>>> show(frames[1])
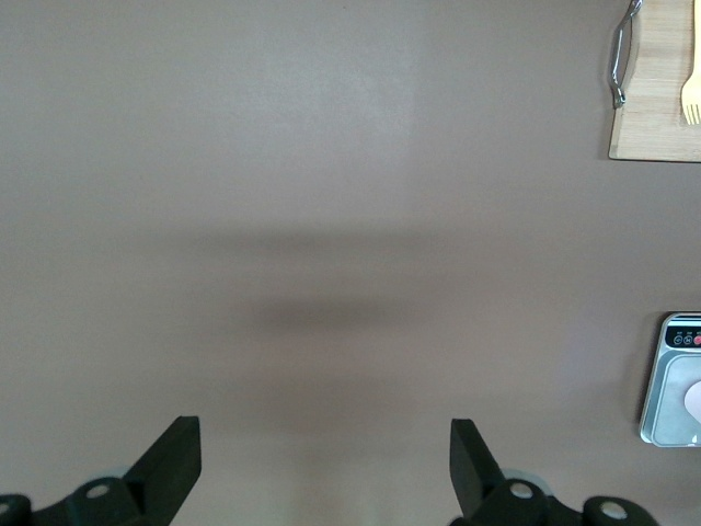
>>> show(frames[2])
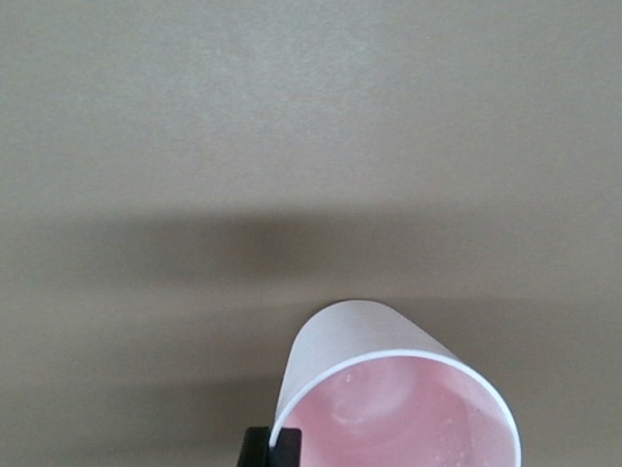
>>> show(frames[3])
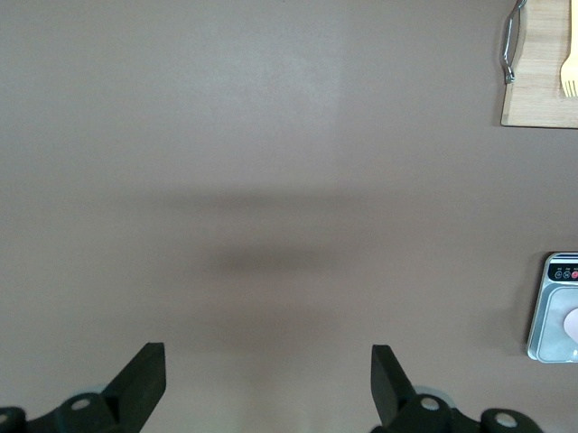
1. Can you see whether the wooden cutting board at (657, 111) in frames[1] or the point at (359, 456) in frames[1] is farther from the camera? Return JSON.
{"value": "point at (359, 456) in frames[1]"}
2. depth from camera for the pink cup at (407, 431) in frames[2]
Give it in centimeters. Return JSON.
{"value_cm": 20.4}
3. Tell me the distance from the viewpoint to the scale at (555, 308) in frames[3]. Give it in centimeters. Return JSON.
{"value_cm": 57.8}
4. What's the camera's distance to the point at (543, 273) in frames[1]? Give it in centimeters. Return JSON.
{"value_cm": 55.4}
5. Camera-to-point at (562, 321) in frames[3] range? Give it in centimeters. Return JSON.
{"value_cm": 58.5}
